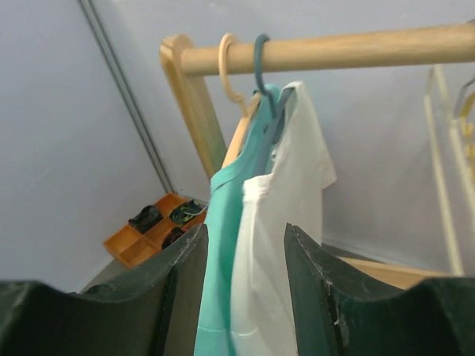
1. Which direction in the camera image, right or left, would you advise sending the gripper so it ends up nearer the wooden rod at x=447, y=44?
Right.
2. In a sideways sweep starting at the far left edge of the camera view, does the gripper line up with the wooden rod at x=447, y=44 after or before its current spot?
After.
